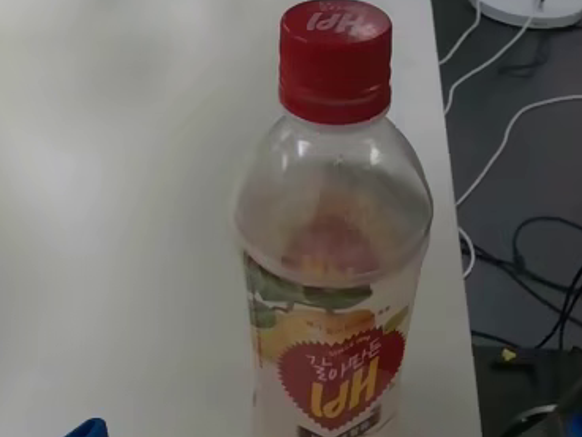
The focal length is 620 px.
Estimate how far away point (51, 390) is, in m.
0.324
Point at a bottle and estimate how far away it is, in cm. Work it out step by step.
Pixel: (334, 269)
Endpoints: (236, 225), (423, 259)
Span in the image = √((423 - 236)² + (259 - 225)²) = 190 px
True span ≈ 6.1 cm
Distance = focal length · true span / span in the image = 620 · 6.1 / 190 = 19.9 cm
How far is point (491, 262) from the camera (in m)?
1.464
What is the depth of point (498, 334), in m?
1.310
